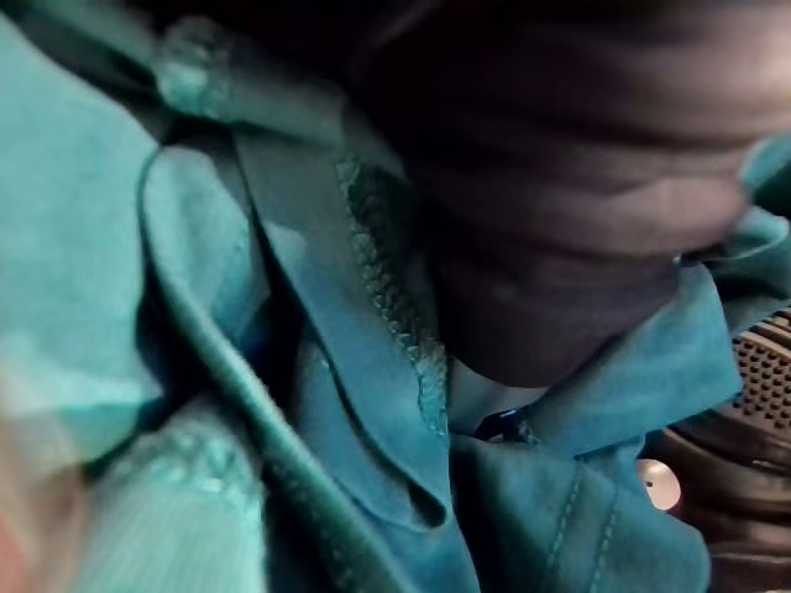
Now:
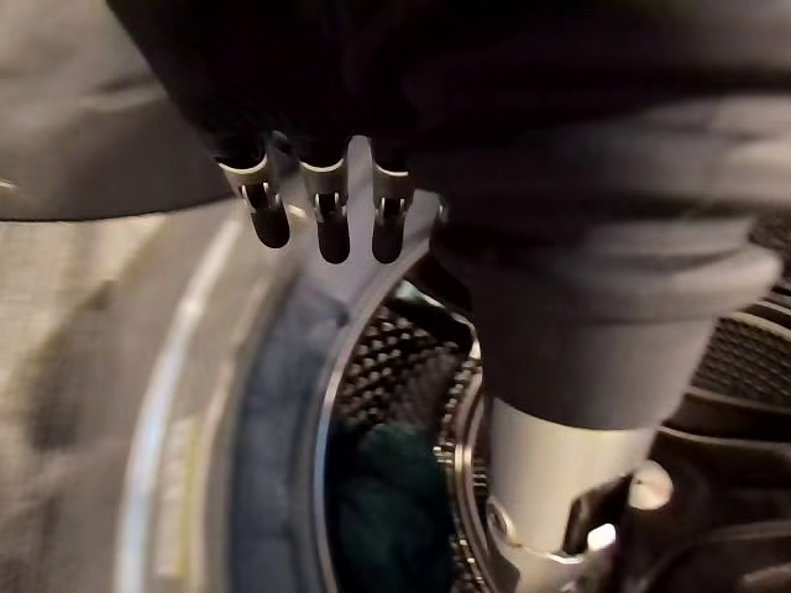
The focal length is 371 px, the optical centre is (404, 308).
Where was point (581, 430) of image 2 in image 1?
moved
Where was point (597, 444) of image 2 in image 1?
moved
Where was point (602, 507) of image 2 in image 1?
on the gripper
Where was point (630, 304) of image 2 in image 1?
moved
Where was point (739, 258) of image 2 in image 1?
moved
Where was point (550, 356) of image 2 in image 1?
on the gripper
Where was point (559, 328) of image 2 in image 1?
on the gripper
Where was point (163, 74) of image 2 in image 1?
on the gripper
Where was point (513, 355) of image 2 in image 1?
on the gripper
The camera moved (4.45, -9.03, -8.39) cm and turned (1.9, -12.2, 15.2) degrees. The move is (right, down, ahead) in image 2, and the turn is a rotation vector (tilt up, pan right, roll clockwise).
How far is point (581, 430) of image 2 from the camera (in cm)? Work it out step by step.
In image 1: it moved, so can't triangulate
Depth by eye ≈ 9.2 cm
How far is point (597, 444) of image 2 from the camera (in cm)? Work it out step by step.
In image 1: it moved, so can't triangulate
Depth by eye ≈ 9.3 cm
